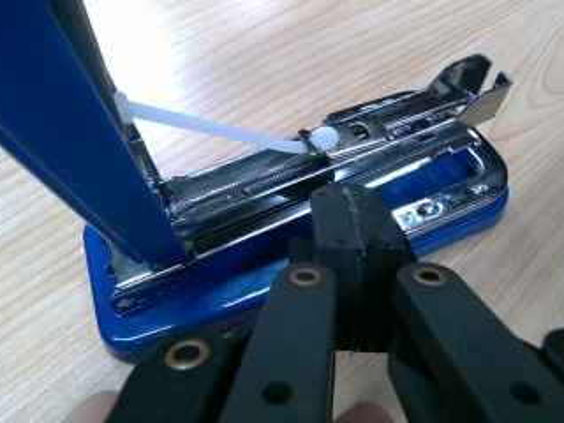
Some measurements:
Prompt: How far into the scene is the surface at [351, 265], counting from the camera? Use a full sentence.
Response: In this image, the depth of the surface at [351, 265] is roughly 7.3 centimeters.

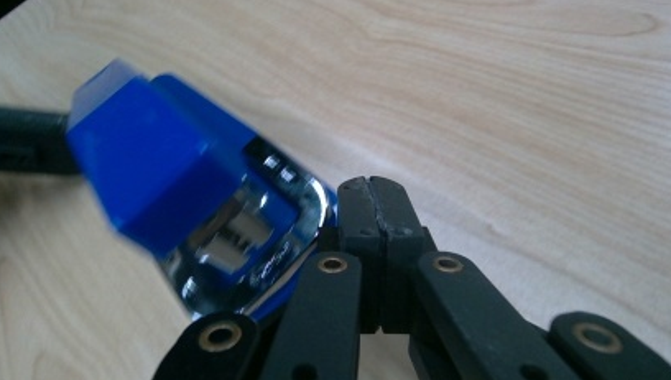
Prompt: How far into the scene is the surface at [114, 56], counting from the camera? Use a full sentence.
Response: In this image, the depth of the surface at [114, 56] is roughly 21.9 centimeters.

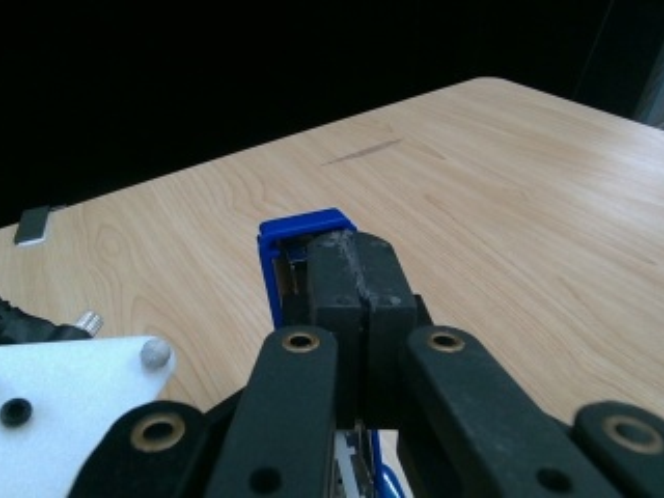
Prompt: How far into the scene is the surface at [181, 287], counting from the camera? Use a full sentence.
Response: In this image, the depth of the surface at [181, 287] is roughly 28.5 centimeters.

